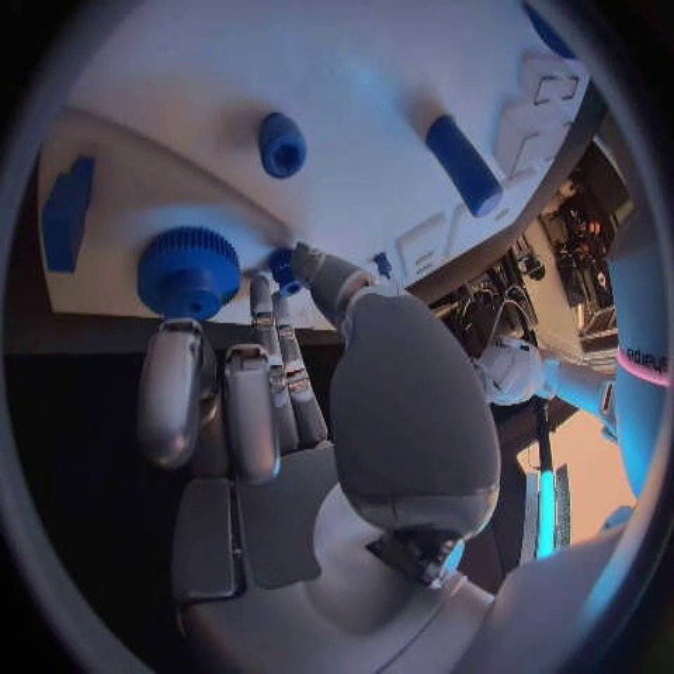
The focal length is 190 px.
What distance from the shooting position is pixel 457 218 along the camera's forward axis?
0.152 m

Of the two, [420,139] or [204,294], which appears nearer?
[420,139]

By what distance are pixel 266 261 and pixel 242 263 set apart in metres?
0.017

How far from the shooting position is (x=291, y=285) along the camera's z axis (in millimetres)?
124

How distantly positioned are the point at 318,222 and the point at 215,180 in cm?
6.2

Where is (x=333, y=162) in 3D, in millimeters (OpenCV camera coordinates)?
(1, -61, 69)

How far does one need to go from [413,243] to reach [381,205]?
0.232 feet

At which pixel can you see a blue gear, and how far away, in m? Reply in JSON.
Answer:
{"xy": [187, 271], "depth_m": 0.078}

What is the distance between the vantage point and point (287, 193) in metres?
0.076

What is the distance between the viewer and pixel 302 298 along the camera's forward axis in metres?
0.191

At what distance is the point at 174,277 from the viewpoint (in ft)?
0.249

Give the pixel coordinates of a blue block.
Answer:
(66, 214)

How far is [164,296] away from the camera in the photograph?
75 millimetres

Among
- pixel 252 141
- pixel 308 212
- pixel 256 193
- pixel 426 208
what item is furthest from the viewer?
pixel 426 208

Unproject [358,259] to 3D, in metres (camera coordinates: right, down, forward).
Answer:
(0.025, -0.059, 0.171)

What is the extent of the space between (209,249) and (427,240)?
18.5 cm

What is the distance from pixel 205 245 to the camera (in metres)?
0.077

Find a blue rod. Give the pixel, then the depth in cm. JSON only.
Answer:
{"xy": [462, 166], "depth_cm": 5.3}

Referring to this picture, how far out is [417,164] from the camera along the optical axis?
80 mm

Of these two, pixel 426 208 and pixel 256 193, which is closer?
pixel 256 193
